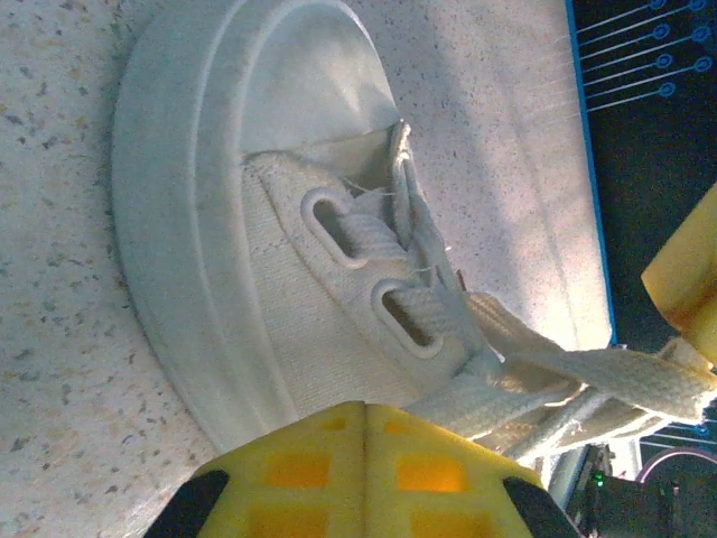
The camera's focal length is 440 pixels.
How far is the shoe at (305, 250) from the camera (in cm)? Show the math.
True size ~ 13.8 cm
Opposite edges: (127, 72), (509, 454)
Size in pixels = sqrt((509 - 127)**2 + (454 - 72)**2) = 540 px
Distance = focal length * true size / size in pixels = 440 * 13.8 / 540 = 11.2 cm
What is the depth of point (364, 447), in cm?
7.1
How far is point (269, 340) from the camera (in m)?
0.11
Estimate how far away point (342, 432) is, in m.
0.08
